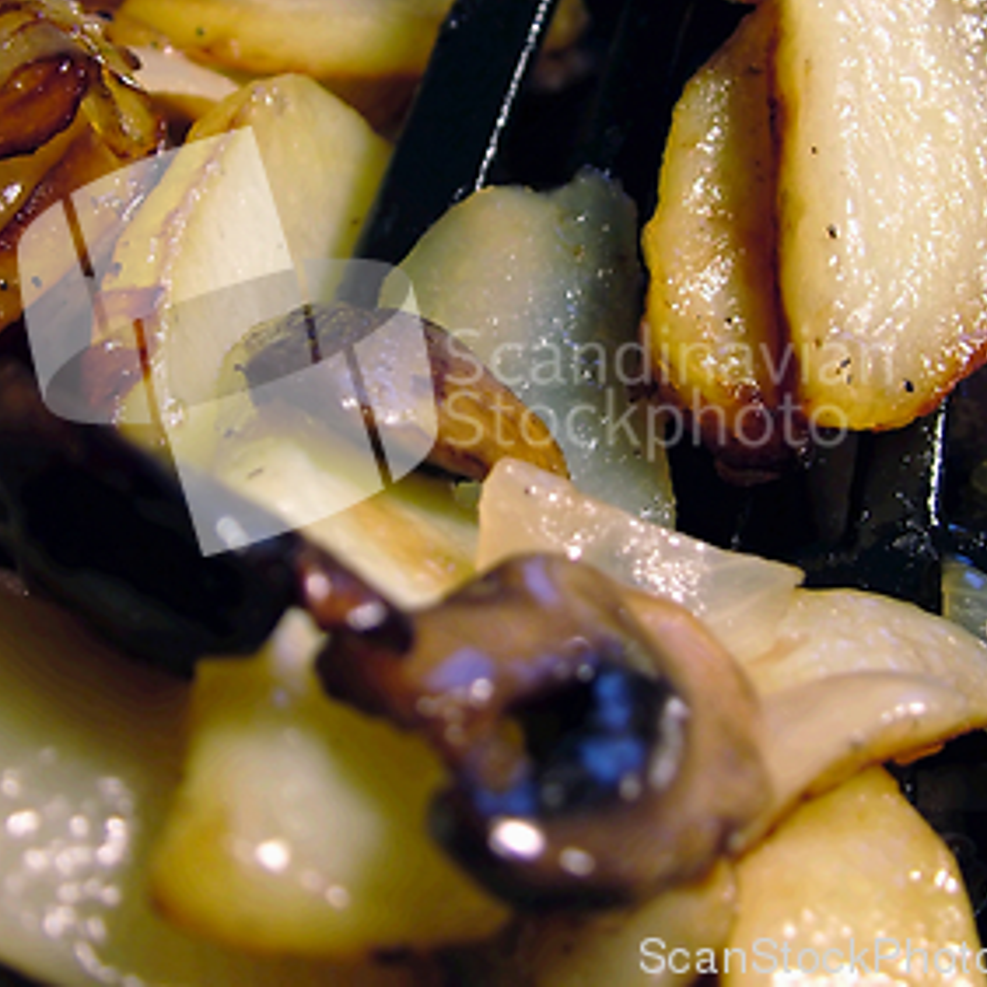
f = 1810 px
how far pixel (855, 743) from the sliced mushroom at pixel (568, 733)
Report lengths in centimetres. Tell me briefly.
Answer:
Estimated: 2.7 centimetres.
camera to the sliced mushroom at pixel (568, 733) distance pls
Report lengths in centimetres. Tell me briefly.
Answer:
Depth: 13.9 centimetres.
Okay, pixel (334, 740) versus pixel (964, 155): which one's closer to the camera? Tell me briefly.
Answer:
Closer: pixel (334, 740)
